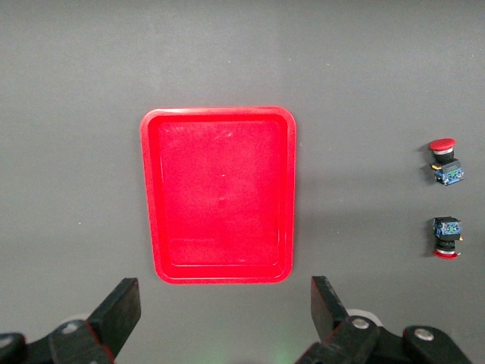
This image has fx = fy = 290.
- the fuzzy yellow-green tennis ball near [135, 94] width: No fuzzy yellow-green tennis ball visible.
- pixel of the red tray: [218, 204]
